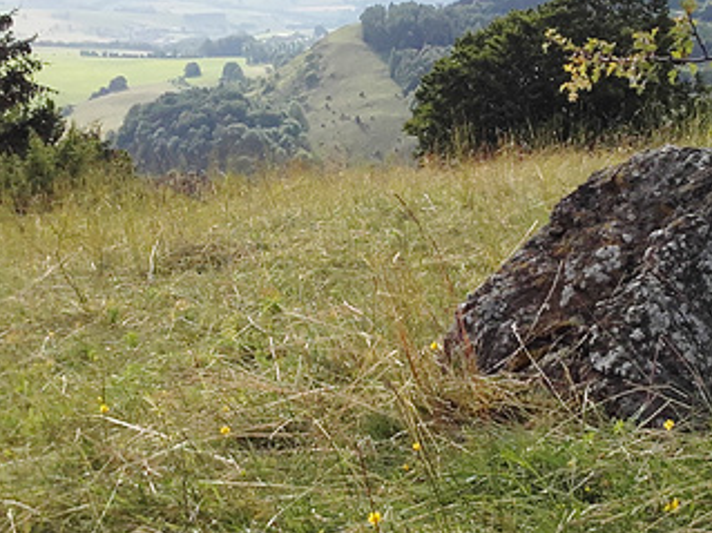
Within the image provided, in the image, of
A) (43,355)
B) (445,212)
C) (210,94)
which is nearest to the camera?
(43,355)

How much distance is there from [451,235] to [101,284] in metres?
2.48

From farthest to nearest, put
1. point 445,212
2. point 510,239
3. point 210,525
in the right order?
point 445,212
point 510,239
point 210,525

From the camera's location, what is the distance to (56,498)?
313 centimetres

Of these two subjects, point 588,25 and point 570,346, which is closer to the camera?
point 570,346

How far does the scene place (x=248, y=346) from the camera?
4.53 m

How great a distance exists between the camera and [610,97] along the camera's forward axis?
1517 centimetres

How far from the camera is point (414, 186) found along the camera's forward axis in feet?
28.6

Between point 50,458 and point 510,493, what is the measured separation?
5.77 feet

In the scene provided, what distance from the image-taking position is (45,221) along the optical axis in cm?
837

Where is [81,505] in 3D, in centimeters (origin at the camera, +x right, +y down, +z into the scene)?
(-91, 81, 309)

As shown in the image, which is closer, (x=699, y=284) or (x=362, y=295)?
(x=699, y=284)

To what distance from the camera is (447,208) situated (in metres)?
7.55

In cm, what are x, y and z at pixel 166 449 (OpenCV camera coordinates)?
(-68, 67, 330)

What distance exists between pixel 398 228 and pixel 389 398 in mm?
3671

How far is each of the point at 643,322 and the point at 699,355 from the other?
257 mm

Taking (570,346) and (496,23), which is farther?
(496,23)

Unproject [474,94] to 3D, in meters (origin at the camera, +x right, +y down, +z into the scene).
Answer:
(2.30, -3.28, 16.91)

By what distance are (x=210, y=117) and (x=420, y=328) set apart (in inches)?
2667

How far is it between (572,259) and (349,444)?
1.33m

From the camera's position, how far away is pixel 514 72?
16.9 metres

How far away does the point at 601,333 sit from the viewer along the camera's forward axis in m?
3.44

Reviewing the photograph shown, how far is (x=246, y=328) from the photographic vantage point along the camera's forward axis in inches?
189
